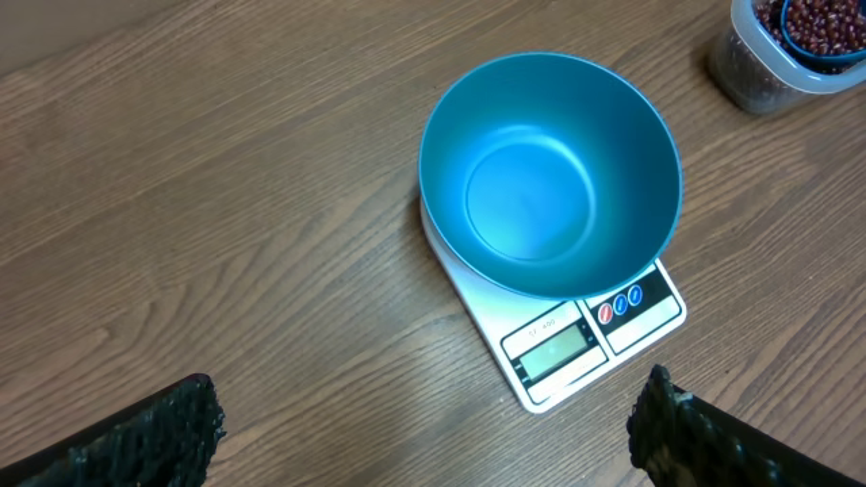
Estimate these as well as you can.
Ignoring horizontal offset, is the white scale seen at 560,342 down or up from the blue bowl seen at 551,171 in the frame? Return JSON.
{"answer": "down"}
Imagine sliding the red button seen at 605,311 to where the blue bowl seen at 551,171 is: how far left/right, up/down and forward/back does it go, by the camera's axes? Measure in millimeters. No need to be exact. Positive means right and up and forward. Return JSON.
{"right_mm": -41, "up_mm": 109, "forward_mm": 4}
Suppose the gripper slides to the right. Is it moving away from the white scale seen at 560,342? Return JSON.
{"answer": false}
